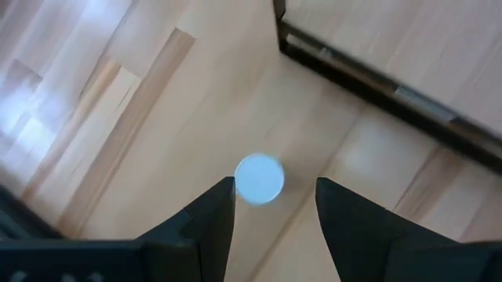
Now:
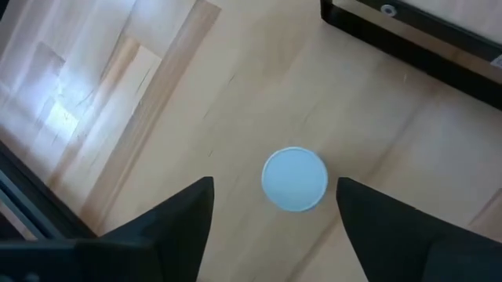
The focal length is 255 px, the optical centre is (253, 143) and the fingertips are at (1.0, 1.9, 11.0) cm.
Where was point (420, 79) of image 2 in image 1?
[354, 100]
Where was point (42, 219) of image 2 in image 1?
[20, 232]
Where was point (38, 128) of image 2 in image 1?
[10, 142]
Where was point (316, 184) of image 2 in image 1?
[275, 181]
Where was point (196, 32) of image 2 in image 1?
[173, 57]
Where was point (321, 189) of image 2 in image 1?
[280, 185]
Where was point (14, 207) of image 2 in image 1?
out of view
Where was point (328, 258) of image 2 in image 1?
[289, 246]
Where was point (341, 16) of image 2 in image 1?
[294, 51]
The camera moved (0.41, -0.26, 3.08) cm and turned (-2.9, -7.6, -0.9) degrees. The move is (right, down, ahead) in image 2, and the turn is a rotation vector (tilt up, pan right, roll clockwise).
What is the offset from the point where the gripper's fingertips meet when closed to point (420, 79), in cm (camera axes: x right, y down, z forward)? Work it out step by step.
Match in image 1: (354, 100)
Lens distortion: small, but the shift is too small to rely on once the turn is undone
Depth by eye: about 14.3 cm
Right of the camera = (x - centre x) * depth / focal length = (420 - 253) * 14.3 / 255 = 9.4 cm
Down from the camera = (y - centre y) * depth / focal length = (79 - 143) * 14.3 / 255 = -3.6 cm
Offset = (right, down, depth) - fingertips = (9.4, -3.6, 14.3) - (1.0, 1.9, 11.0) = (8.4, -5.5, 3.3) cm
Would closing now pinch that exact spot? no
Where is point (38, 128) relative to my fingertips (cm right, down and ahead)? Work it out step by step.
Match in image 1: (10, 142)
Lens distortion: small
Corrected for the turn = (10, 142) rotated by (2.9, 7.6, 0.9) degrees = (67, 127)
Shift in x = 67 - 38 = 29 px
Pixels from centre = 67 - 253 = -186 px
Depth = (focal length * move right - pixels from centre * move ahead) / shift = (255 * 0.41 - (-186) * 3.08) / 29 = (104.55 - (-572.88)) / 29 = 677.43 / 29 = 23.4 cm
Right of the camera: about -20.0 cm
Down from the camera: about -1.4 cm
Offset = (right, down, depth) - fingertips = (-20.0, -1.4, 23.4) - (1.0, 1.9, 11.0) = (-21.0, -3.3, 12.4) cm
Would closing now pinch that exact spot? no
